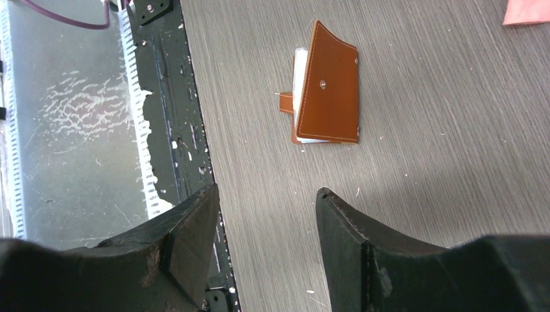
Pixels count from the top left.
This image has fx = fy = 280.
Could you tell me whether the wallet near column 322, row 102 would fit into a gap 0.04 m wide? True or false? False.
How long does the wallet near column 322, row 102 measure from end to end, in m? 0.109 m.
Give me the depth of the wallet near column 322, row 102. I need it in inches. 10.4 in.
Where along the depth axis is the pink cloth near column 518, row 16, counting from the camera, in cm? 24.2 cm.
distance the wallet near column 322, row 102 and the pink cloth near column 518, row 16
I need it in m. 0.183 m.
